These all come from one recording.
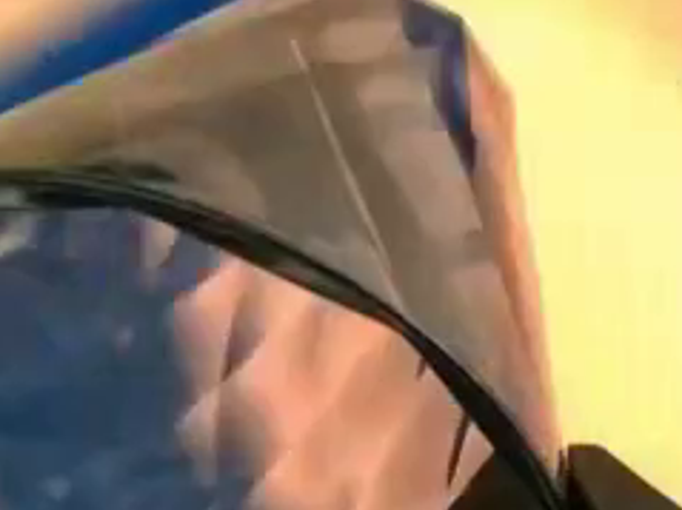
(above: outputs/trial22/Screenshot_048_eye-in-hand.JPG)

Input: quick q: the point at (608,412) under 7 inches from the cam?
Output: no
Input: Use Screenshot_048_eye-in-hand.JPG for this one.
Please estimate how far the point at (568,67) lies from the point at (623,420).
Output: 5.1 inches
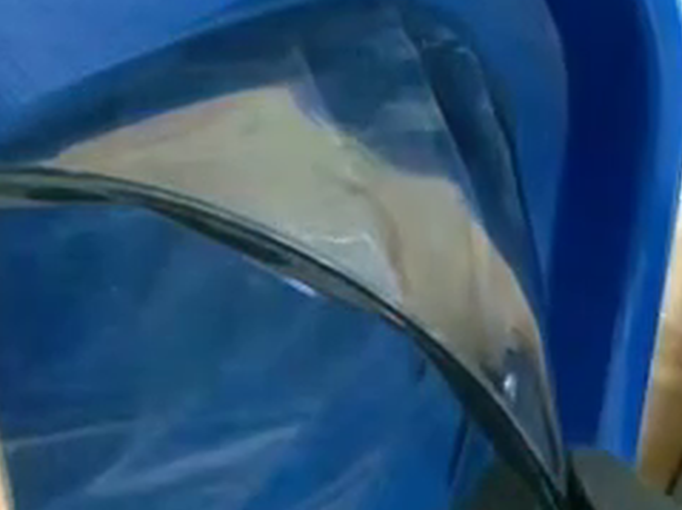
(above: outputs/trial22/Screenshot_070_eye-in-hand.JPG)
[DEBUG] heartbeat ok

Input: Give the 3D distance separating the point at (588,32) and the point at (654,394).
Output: The distance is about 3.4 inches.
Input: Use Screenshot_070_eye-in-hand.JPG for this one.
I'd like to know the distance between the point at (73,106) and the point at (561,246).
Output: It comes to 4.2 inches.
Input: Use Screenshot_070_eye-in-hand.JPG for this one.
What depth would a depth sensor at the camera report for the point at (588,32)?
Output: It's about 7.5 inches away.
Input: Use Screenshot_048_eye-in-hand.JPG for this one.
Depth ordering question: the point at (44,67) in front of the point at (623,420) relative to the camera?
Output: no
